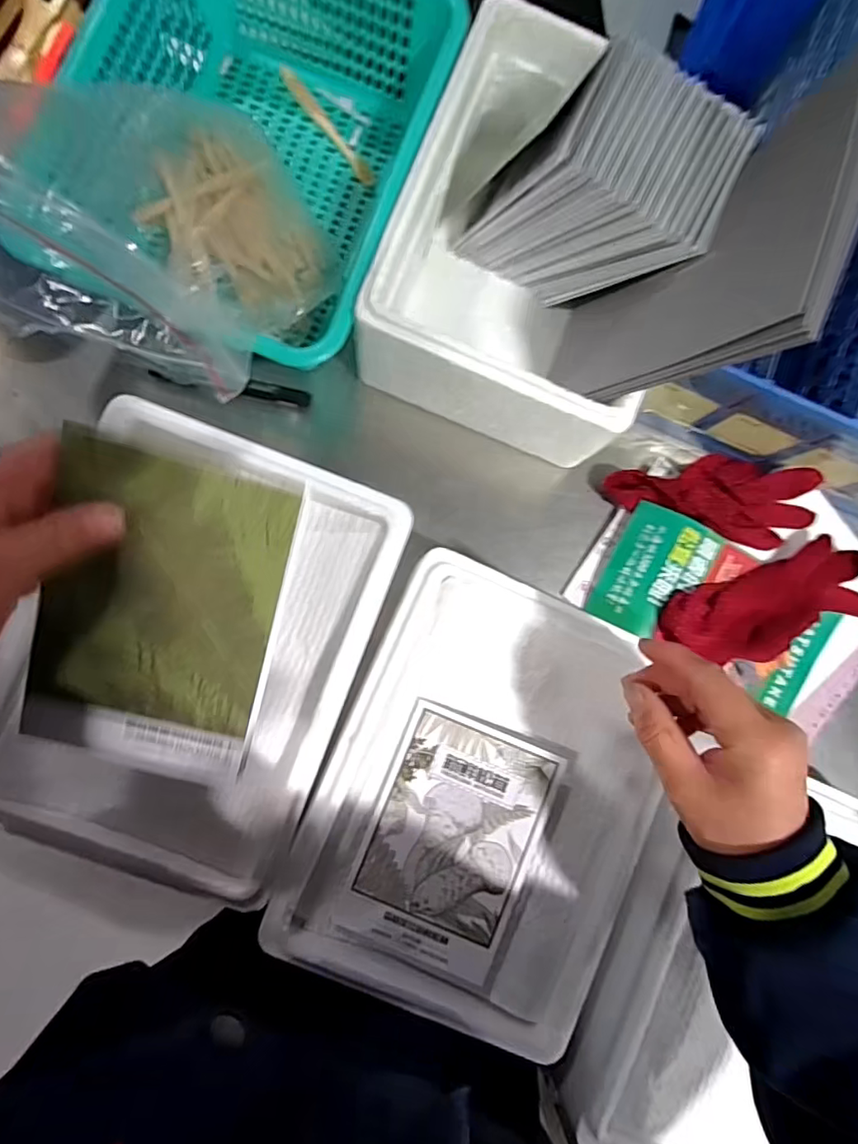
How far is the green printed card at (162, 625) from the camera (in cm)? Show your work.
Opposite edges: (183, 460), (119, 759)
Physical span ≈ 15.4 cm
Apparent span = √((183 - 119)² + (759 - 460)²) = 306 px
Focal length ≈ 550 px
Depth = focal length · physical span / apparent span = 550 · 15.4 / 306 = 27.7 cm
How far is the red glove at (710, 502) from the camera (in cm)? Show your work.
Opposite edges: (600, 485), (815, 517)
Physical span ≈ 20.3 cm
Apparent span = √((815 - 600)² + (517 - 485)²) = 217 px
Depth = focal length · physical span / apparent span = 550 · 20.3 / 217 = 51.5 cm
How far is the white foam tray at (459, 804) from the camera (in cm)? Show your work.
Opposite edges: (569, 605), (404, 1008)
Physical span ≈ 31.5 cm
Apparent span = √((569 - 404)² + (1008 - 605)²) = 435 px
Depth = focal length · physical span / apparent span = 550 · 31.5 / 435 = 39.8 cm
